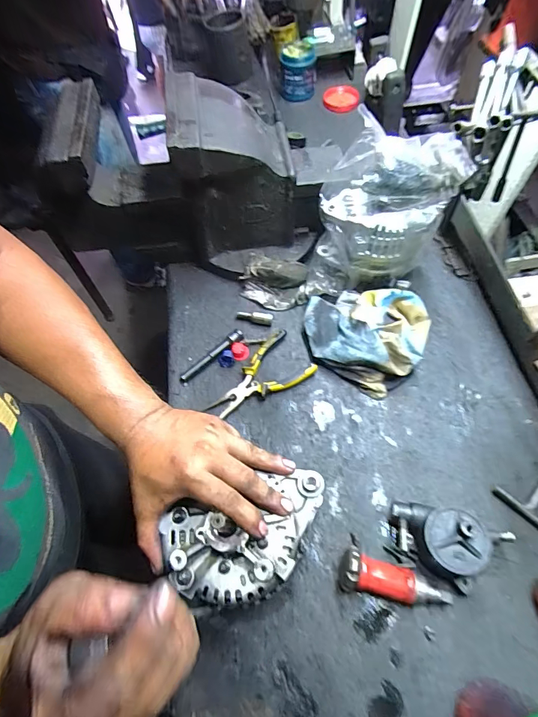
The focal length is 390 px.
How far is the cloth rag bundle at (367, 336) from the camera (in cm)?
66.3
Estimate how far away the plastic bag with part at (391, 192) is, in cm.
61.3
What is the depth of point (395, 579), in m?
0.46
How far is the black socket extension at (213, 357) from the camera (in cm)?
67.1
